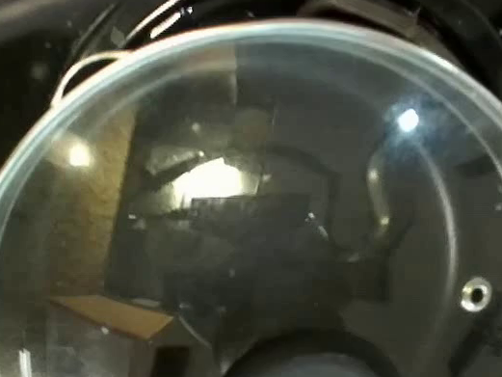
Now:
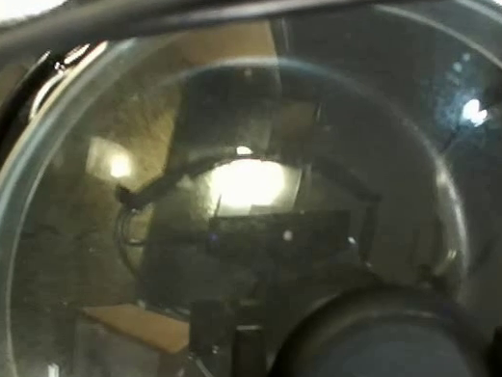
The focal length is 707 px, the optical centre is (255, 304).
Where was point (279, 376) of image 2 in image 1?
moved
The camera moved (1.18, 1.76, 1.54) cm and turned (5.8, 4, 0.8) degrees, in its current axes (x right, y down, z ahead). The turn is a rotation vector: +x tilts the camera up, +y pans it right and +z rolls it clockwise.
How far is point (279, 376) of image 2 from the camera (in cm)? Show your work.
Same point in image 1: it moved, so can't triangulate
Estimated depth ≈ 15.5 cm
